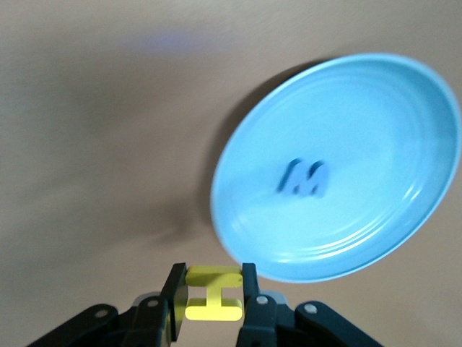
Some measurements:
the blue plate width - 19.4 centimetres
